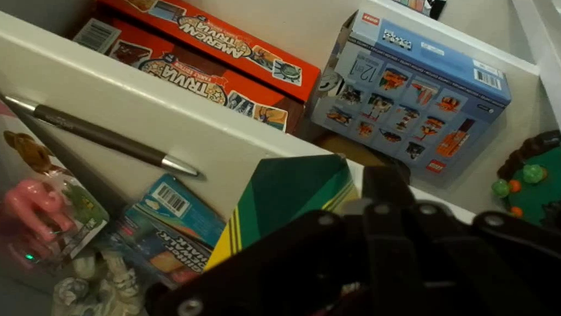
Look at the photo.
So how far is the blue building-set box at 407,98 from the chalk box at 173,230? Approximately 0.291 m.
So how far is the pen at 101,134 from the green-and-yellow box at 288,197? Approximately 0.138 m.
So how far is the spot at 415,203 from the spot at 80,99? Approximately 0.223 m.
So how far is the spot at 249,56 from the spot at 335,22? Approximately 0.110 m.
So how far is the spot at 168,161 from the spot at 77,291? Approximately 0.162 m.
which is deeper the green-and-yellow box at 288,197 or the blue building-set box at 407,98 The blue building-set box.
